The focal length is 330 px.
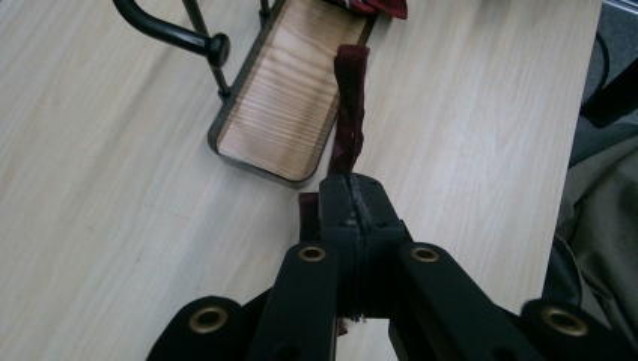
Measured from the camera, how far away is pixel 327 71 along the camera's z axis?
0.32m

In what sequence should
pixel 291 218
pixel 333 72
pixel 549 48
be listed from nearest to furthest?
pixel 291 218 → pixel 333 72 → pixel 549 48

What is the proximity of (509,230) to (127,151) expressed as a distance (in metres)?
0.36

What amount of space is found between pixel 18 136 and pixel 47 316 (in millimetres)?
169

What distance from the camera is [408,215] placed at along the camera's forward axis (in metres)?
0.30

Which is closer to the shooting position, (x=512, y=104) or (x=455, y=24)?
(x=512, y=104)

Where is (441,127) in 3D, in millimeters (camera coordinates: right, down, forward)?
(124, -53, 324)

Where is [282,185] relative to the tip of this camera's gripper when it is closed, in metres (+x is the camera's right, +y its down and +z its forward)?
(-0.043, -0.001, 0.190)

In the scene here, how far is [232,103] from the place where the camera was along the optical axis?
30.3 cm

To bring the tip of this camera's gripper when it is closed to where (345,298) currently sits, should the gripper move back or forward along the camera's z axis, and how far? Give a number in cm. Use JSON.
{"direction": "back", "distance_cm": 2.7}

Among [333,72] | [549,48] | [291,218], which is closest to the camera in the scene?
[291,218]

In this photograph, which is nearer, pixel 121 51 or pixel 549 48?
pixel 121 51

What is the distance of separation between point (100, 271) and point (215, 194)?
0.12 metres

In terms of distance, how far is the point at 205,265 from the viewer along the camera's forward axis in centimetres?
28.3

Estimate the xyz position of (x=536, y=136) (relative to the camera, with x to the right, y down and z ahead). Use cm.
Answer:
(22.1, -4.4, 32.6)

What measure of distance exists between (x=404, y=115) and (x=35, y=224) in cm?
35.3

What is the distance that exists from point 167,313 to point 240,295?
0.202 ft

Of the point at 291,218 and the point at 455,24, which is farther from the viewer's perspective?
the point at 455,24

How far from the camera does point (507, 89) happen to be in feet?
1.11

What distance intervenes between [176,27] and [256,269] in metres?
0.21

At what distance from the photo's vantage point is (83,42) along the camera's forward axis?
1.084 feet

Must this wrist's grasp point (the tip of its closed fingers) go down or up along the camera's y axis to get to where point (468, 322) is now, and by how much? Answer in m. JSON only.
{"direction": "down", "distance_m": 0.017}

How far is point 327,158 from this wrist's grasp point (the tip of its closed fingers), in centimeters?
19.7

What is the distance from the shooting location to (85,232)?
11.21 inches

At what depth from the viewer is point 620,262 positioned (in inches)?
13.42

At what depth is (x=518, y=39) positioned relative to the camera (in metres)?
0.35

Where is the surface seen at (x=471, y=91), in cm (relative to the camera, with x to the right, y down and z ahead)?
(16.0, -9.2, 33.6)
